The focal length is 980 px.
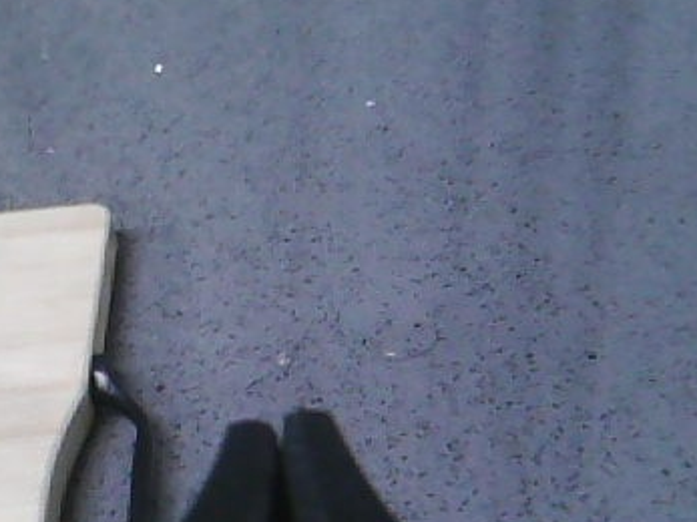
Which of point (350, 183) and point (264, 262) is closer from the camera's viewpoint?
point (264, 262)

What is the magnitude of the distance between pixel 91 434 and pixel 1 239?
0.098 metres

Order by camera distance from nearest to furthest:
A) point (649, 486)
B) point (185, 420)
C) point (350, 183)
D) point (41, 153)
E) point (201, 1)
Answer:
point (649, 486)
point (185, 420)
point (350, 183)
point (41, 153)
point (201, 1)

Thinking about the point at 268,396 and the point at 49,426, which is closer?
the point at 49,426

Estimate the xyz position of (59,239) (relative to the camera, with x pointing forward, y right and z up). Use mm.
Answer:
(376, -112, 8)

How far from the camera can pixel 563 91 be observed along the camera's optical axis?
0.473 metres

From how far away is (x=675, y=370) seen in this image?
337 millimetres

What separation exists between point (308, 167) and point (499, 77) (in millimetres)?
115

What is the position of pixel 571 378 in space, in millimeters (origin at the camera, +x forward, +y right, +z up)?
(336, 74, -39)

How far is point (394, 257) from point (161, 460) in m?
0.124

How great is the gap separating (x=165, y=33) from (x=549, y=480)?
0.346 m

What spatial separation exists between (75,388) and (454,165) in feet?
0.643

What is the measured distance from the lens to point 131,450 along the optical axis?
0.320 m

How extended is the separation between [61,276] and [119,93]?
0.532 ft

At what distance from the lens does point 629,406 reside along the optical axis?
326 millimetres

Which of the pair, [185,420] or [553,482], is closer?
[553,482]

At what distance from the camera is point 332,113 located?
470mm

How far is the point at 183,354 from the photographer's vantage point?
1.156 ft

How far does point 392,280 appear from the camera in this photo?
37.7 cm

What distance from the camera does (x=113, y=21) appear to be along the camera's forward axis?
21.87 inches

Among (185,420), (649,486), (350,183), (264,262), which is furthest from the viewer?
(350,183)

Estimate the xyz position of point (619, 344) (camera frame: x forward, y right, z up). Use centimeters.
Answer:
(34.6, 9.3, -2.8)

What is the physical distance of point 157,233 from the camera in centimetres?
40.6
